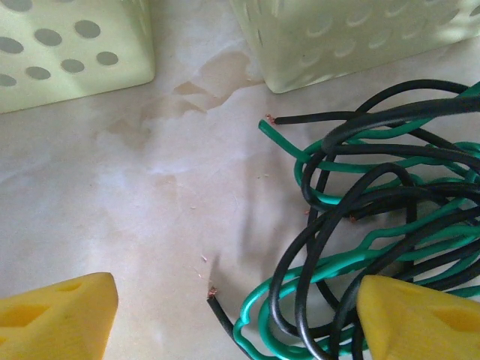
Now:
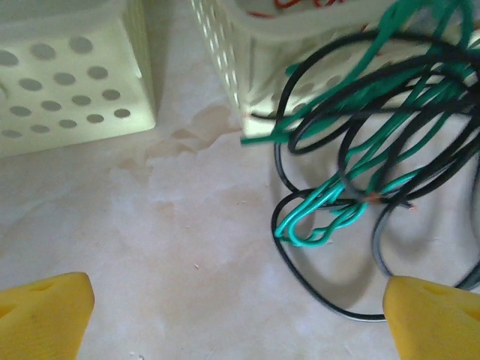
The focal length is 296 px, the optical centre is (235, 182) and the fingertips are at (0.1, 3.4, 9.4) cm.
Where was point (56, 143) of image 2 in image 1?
[32, 101]
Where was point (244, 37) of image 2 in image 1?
out of view
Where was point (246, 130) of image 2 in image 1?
[270, 83]
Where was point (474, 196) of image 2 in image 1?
out of view
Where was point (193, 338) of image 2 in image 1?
[199, 353]
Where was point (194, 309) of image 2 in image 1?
[199, 314]
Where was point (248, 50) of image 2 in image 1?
out of view
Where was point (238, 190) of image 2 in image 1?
[259, 160]
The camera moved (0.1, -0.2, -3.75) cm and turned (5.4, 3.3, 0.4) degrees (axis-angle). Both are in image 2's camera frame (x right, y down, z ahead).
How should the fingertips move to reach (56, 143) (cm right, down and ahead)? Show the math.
In image 1: (32, 101)
Lens distortion: small
Without the rotation = (32, 101) rotated by (-5.4, -3.3, -0.4) degrees = (10, 129)
Disparity in x = 10 - 56 = -46 px
Pixels from centre = 10 - 235 = -225 px
Depth = (focal length * move right - pixels from centre * move ahead) / disparity = (296 * 0.1 - (-225) * (-3.75)) / (-46) = (29.6 - 843.75) / (-46) = -814.15 / (-46) = 17.7 cm
Right of the camera = (x - centre x) * depth / focal length = (56 - 235) * 17.7 / 296 = -10.7 cm
Down from the camera = (y - centre y) * depth / focal length = (143 - 182) * 17.7 / 296 = -2.3 cm
Offset = (right, down, depth) - fingertips = (-10.7, -2.3, 17.7) - (0.1, 3.4, 9.4) = (-10.8, -5.7, 8.3) cm
Between the fingers? no
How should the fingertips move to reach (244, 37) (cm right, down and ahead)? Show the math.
In image 1: out of view, so can't triangulate
Depth by eye ≈ 10.9 cm
Right of the camera = (x - centre x) * depth / focal length = (244 - 235) * 10.9 / 296 = 0.3 cm
Down from the camera = (y - centre y) * depth / focal length = (37 - 182) * 10.9 / 296 = -5.3 cm
Offset = (right, down, depth) - fingertips = (0.3, -5.3, 10.9) - (0.1, 3.4, 9.4) = (0.2, -8.7, 1.5) cm
Between the fingers? no
